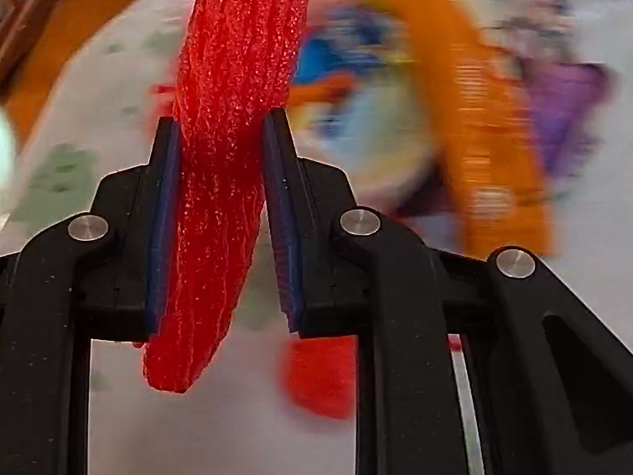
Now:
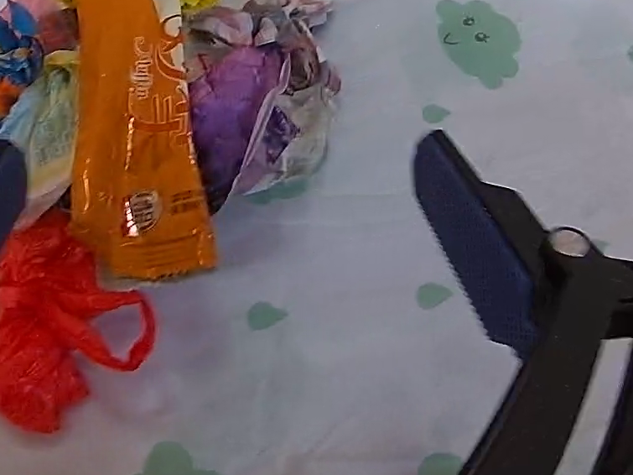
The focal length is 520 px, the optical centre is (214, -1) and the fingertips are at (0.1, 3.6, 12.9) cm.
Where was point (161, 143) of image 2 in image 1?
[502, 144]
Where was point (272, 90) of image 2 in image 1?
[591, 104]
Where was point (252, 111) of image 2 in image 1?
[572, 121]
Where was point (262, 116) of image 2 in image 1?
[576, 126]
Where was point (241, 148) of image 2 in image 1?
[555, 153]
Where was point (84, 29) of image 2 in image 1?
[416, 32]
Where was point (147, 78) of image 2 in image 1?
[476, 83]
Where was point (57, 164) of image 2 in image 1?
[404, 156]
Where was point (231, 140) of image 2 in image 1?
[550, 145]
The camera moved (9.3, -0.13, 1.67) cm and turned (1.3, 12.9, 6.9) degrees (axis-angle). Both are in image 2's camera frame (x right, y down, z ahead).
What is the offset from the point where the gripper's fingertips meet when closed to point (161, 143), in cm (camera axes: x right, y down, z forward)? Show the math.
Match in image 1: (502, 144)
Lens distortion: too large to triangulate
Depth by eye ≈ 17.3 cm
Right of the camera = (x - centre x) * depth / focal length = (161 - 214) * 17.3 / 520 = -1.8 cm
Down from the camera = (y - centre y) * depth / focal length = (143 - (-1)) * 17.3 / 520 = 4.8 cm
Offset = (right, down, depth) - fingertips = (-1.8, 4.8, 17.3) - (0.1, 3.6, 12.9) = (-1.9, 1.2, 4.4) cm
If I closed now, would that point be between the fingertips? no
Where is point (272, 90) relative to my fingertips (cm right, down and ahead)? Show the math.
Match in image 1: (591, 104)
Lens distortion: too large to triangulate
Depth by eye ≈ 17.7 cm
Right of the camera = (x - centre x) * depth / focal length = (272 - 214) * 17.7 / 520 = 2.0 cm
Down from the camera = (y - centre y) * depth / focal length = (90 - (-1)) * 17.7 / 520 = 3.1 cm
Offset = (right, down, depth) - fingertips = (2.0, 3.1, 17.7) - (0.1, 3.6, 12.9) = (1.9, -0.5, 4.8) cm
If I closed now, would that point be between the fingertips? no
